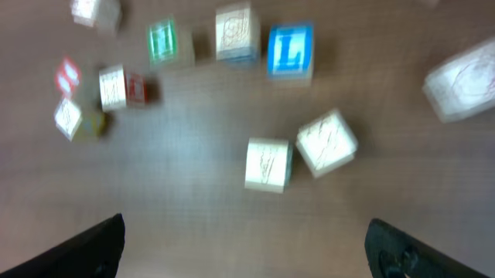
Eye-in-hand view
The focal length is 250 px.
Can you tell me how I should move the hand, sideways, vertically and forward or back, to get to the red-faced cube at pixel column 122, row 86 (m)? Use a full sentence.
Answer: Reaching the red-faced cube at pixel column 122, row 86 means the fingers travel 0.114 m left, 0.019 m up and 0.157 m forward.
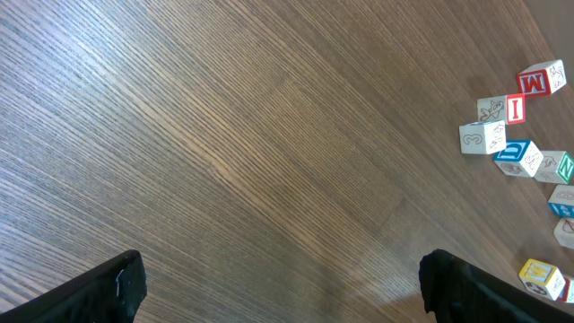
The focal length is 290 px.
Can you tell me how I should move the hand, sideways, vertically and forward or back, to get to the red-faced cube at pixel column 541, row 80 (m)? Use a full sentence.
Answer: Reaching the red-faced cube at pixel column 541, row 80 means the fingers travel 0.283 m right, 0.012 m up and 0.261 m forward.
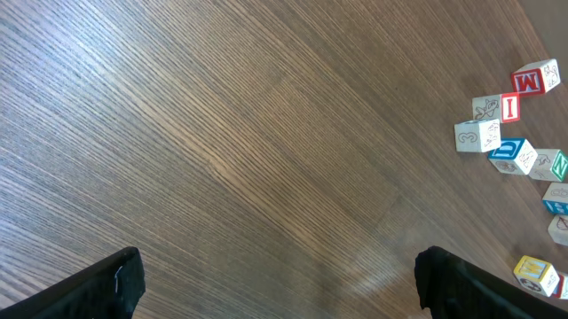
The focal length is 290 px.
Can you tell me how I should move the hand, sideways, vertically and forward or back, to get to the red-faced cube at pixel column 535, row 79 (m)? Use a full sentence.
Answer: Reaching the red-faced cube at pixel column 535, row 79 means the fingers travel 0.283 m right, 0.013 m up and 0.261 m forward.
